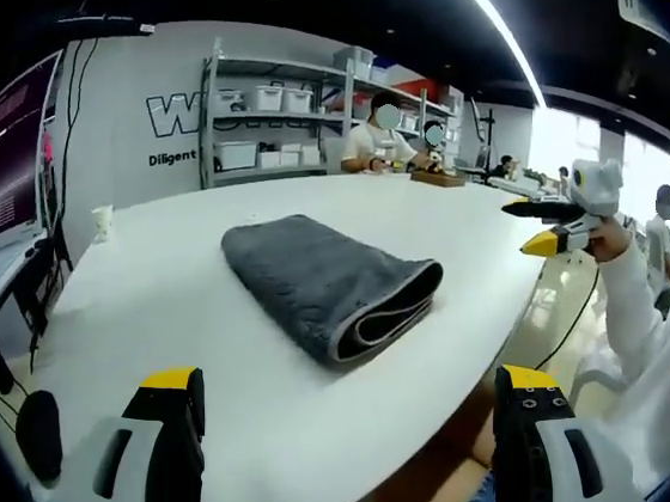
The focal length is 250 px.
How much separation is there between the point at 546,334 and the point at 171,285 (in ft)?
7.419

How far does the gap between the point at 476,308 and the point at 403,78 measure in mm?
4980

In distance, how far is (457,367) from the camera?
20.3 cm

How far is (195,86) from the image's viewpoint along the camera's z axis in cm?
195.8

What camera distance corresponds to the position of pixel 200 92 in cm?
202.5

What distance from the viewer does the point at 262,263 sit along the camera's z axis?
0.330m

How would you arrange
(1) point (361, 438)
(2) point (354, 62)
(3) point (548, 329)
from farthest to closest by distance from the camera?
(2) point (354, 62) → (3) point (548, 329) → (1) point (361, 438)

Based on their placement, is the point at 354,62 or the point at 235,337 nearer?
the point at 235,337

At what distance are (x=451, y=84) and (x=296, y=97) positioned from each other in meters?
4.299

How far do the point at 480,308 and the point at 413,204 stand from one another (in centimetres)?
57.8

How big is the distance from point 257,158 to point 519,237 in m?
2.522

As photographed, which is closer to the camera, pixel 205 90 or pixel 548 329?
pixel 548 329

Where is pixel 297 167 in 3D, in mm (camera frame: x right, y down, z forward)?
(-416, -910, 2658)

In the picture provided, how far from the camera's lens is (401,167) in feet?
5.939

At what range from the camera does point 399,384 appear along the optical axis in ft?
0.627

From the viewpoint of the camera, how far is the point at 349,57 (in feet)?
7.986

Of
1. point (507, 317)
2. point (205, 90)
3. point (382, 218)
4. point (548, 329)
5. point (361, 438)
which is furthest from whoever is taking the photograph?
point (205, 90)

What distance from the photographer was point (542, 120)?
395.3cm

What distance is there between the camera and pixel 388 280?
0.903 feet

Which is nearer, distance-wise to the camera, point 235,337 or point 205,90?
point 235,337

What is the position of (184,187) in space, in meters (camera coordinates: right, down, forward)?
(-1.607, -0.693, 2.312)

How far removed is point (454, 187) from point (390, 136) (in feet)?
2.152

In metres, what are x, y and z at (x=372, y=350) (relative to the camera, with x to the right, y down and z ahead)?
(0.036, 0.096, 0.230)
